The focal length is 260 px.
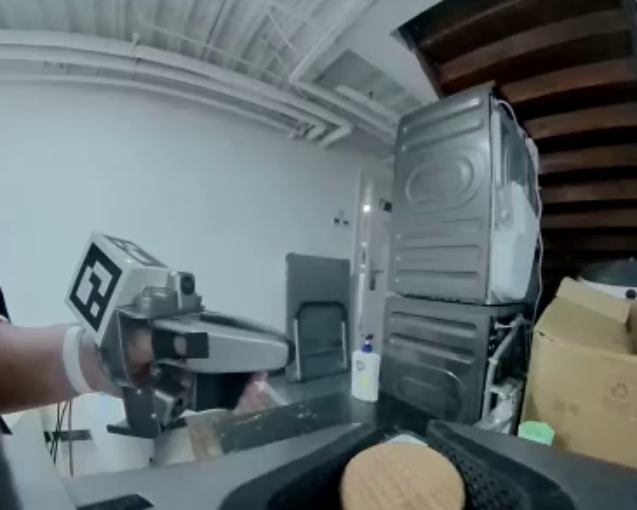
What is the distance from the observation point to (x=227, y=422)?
0.588 metres

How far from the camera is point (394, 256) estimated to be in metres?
1.107

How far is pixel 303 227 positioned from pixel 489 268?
1.911 meters

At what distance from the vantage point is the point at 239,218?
2243 mm

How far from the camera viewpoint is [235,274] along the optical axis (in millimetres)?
2191

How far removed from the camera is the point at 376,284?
8.926ft

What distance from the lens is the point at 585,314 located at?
502 millimetres

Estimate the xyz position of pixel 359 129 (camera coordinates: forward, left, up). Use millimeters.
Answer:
(2612, -354, 1283)

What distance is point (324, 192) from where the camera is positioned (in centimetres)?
261.6

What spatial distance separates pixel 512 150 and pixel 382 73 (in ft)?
4.831

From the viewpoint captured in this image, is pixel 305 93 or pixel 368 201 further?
pixel 368 201

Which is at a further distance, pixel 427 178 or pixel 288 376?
pixel 288 376

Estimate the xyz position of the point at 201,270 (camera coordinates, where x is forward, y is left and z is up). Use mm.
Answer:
(2073, 895, -103)

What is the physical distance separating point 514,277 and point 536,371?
454 millimetres

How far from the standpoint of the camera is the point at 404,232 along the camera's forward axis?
1065 mm

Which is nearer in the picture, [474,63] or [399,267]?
[399,267]

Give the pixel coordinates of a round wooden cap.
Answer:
[401,502]

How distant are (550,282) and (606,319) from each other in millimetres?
1668
